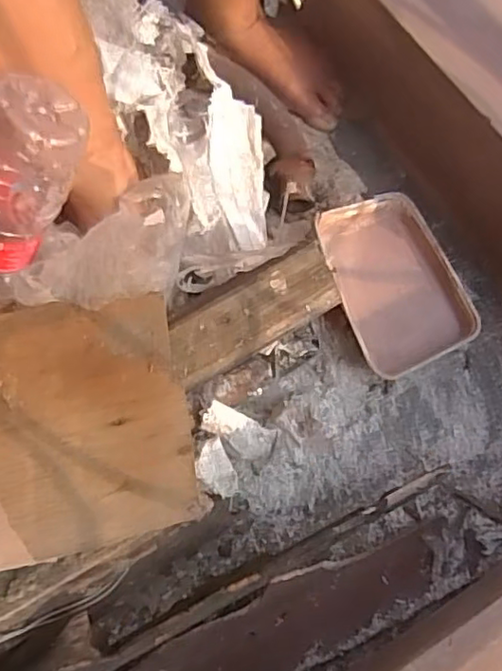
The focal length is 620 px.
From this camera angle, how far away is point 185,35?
59.9 cm

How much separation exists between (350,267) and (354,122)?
0.200 m

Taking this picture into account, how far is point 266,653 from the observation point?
0.477 metres

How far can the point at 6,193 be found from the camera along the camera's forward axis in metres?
0.464

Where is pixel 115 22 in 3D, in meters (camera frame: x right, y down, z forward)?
(-0.126, -0.296, 0.614)

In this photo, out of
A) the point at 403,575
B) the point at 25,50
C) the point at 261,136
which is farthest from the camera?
the point at 261,136

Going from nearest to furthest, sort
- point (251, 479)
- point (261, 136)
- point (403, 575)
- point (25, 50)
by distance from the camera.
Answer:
point (25, 50), point (403, 575), point (251, 479), point (261, 136)

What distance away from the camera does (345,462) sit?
1.795 ft

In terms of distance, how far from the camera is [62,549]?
0.402 meters

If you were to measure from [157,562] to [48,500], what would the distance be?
0.123 metres

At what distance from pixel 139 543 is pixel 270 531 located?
12.1 cm

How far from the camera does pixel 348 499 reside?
0.533 m

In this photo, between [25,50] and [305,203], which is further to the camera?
[305,203]

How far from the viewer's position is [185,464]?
16.26 inches

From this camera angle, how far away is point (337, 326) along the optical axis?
0.591 m

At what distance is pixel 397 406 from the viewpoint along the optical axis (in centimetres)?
56.5

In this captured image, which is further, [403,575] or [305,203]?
[305,203]

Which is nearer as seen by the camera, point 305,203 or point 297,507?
point 297,507

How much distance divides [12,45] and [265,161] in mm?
272

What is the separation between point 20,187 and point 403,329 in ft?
1.141

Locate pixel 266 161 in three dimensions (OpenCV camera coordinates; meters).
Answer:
(0.018, -0.175, 0.634)

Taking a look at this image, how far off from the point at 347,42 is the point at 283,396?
1.363 ft

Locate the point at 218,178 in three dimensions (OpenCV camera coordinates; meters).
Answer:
(-0.029, -0.148, 0.602)
